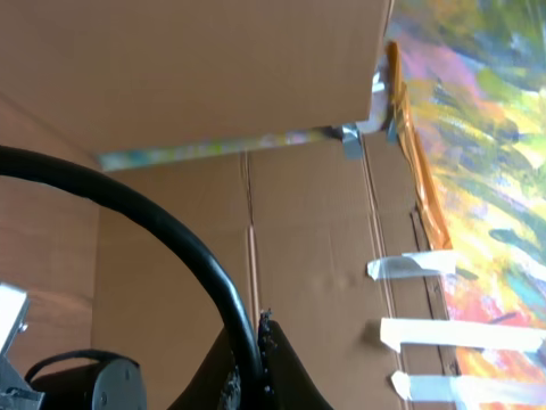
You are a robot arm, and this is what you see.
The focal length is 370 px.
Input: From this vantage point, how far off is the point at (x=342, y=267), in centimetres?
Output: 88.2 centimeters
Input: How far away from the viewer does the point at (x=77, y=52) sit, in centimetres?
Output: 63.5 centimeters
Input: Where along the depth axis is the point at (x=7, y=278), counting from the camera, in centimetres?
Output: 68.2 centimeters
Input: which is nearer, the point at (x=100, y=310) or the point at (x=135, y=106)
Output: the point at (x=135, y=106)
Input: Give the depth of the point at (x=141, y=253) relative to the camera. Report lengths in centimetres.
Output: 96.6 centimeters
